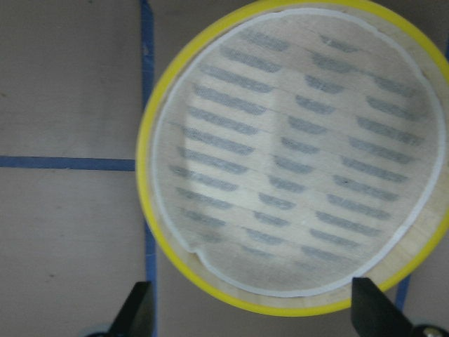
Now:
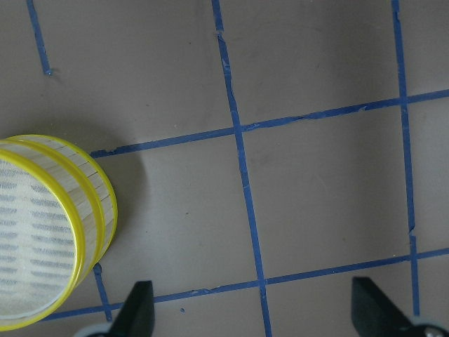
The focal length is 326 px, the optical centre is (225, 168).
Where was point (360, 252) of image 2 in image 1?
out of view
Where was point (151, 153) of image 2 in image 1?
[3, 175]
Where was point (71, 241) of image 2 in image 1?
out of view
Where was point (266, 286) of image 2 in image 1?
out of view
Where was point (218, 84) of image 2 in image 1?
[127, 85]
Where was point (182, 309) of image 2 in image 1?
out of view
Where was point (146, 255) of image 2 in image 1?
out of view
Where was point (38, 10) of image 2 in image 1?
out of view
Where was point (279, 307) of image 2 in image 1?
out of view
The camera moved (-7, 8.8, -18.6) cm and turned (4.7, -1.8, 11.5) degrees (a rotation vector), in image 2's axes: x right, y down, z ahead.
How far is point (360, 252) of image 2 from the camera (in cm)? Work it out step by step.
In image 1: out of view, so can't triangulate
Depth by eye: about 50.2 cm
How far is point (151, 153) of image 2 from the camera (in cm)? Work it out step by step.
In image 1: (3, 175)
Lens distortion: small
Without the rotation = (3, 175) rotated by (-4.7, 1.8, -11.5) degrees = (24, 244)
Shift in x = 24 - 151 = -127 px
Pixels from centre = 24 - 225 = -201 px
Depth = (focal length * move right - pixels from centre * move ahead) / shift = (326 * (-7) - (-201) * (-18.6)) / (-127) = (-2282 - 3738.6) / (-127) = -6020.6 / (-127) = 47.4 cm
